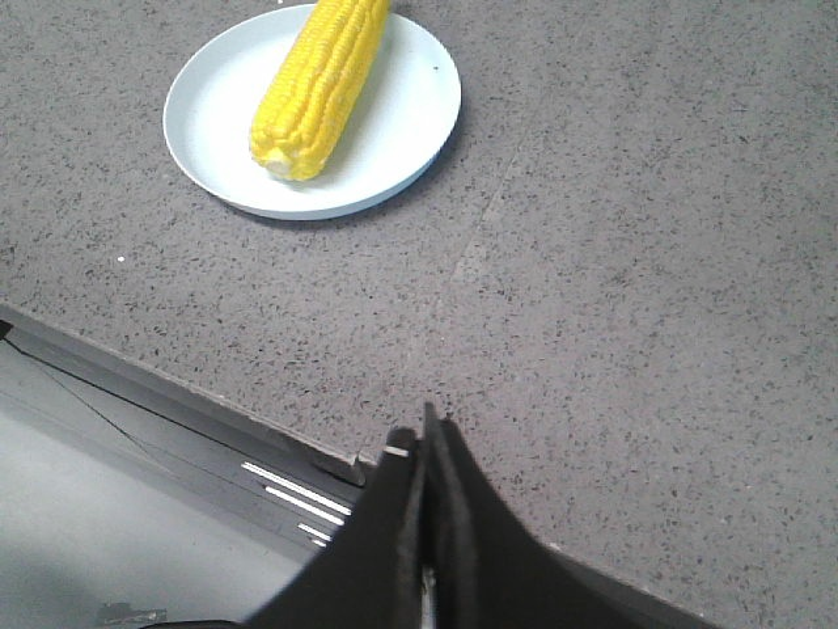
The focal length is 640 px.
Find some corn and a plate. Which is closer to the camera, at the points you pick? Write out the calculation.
Corn: at (307, 105), depth: about 35.7 cm
Plate: at (402, 118), depth: about 41.3 cm
Compare the depths: 35.7 < 41.3
Answer: corn
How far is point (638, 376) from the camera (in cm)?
31.6
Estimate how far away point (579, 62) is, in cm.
43.7
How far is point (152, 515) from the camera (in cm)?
112.2
